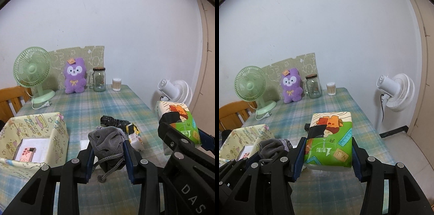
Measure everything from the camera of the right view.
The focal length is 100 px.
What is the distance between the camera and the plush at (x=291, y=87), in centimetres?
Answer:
60.1
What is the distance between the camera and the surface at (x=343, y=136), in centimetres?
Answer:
10.3
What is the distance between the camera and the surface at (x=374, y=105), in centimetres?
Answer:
84.3
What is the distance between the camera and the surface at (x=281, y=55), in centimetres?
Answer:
58.3
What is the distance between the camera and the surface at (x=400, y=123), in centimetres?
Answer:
102.4
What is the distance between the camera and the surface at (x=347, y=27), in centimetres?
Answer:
53.0
